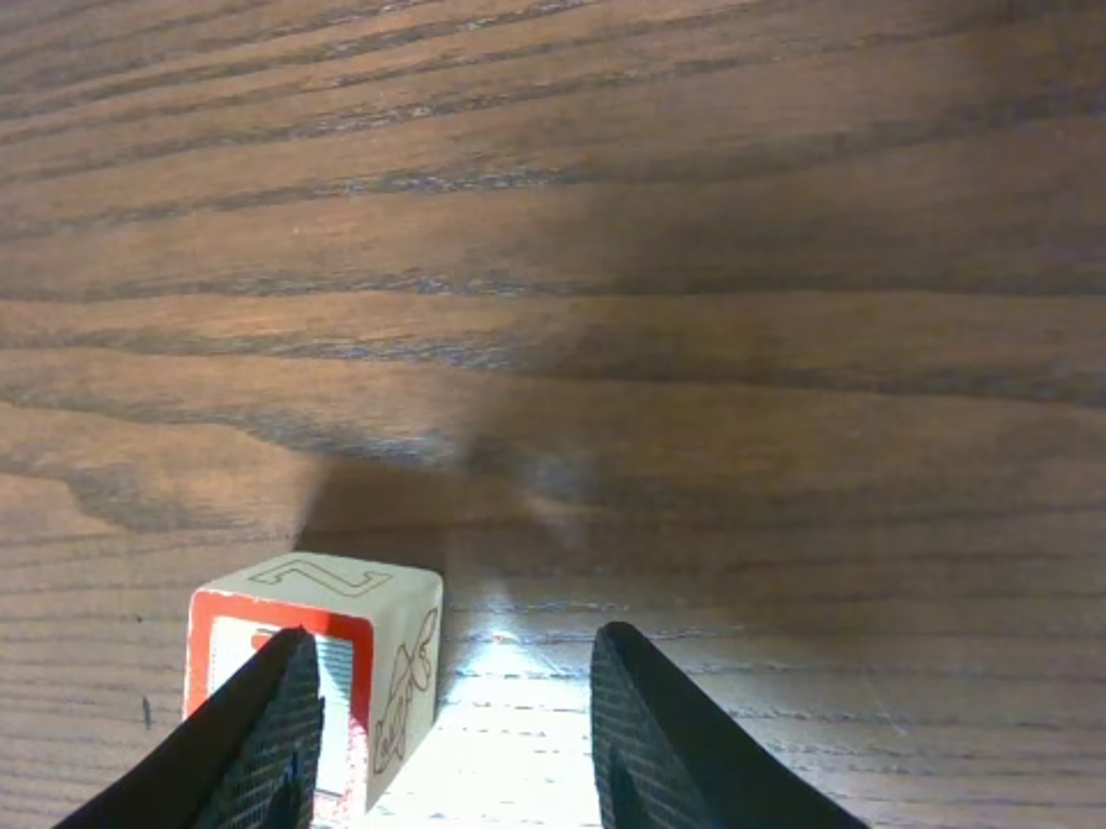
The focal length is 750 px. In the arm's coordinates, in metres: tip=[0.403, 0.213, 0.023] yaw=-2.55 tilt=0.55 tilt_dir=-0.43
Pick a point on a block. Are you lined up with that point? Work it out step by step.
Block: at (369, 606)
Spot straight below the gripper: (507, 624)
Offset right in the picture ≈ -0.013 m
Offset up in the picture ≈ 0.008 m
Picture right, in the arm's axes = (cos(yaw), sin(yaw)) = (cos(-2.55), sin(-2.55)) = (-0.830, -0.558)
Picture up, in the arm's axes = (-sin(yaw), cos(yaw)) = (0.558, -0.830)
Move = offset right × picture right + offset up × picture up = -0.013 × (-0.830, -0.558) + 0.008 × (0.558, -0.830) = (0.015, 0.001) m
Goal = tip + move = (0.403, 0.213) + (0.015, 0.001) = (0.418, 0.214) m
Distance to move = √(0.015² + 0.001²) = 0.015 m
Lined up (within 0.02 m)? 0.015 < 0.02, so yes
